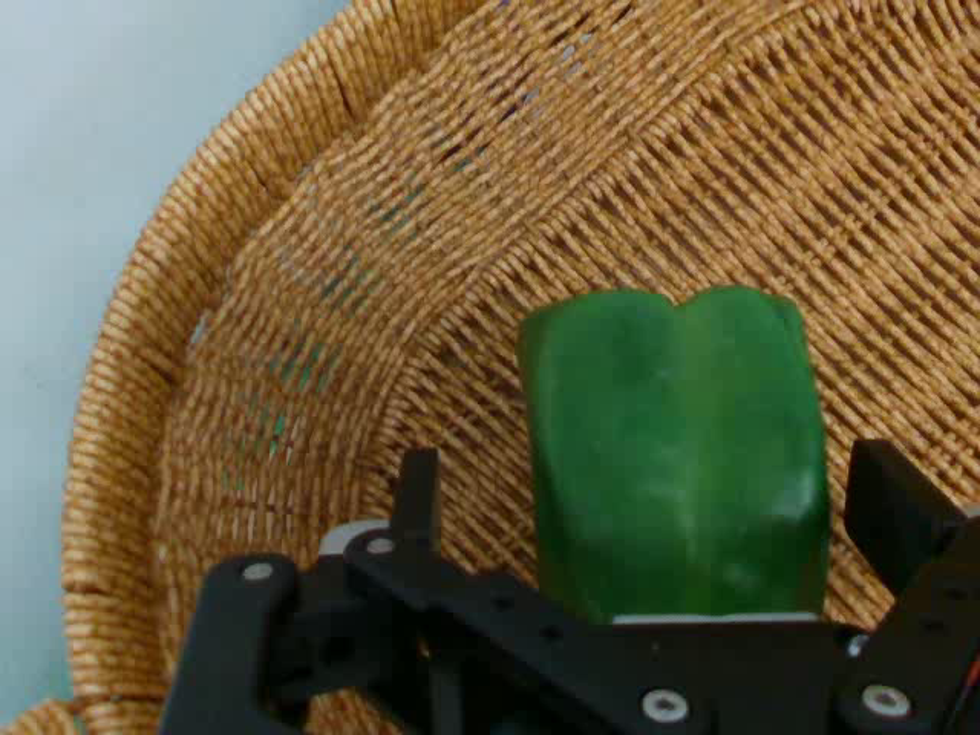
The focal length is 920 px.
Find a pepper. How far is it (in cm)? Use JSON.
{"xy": [682, 501], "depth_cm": 17.0}
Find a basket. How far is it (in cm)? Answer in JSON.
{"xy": [450, 167], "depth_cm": 25.2}
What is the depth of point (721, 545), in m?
0.168
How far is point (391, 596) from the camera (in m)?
0.127
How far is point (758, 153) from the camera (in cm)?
26.3
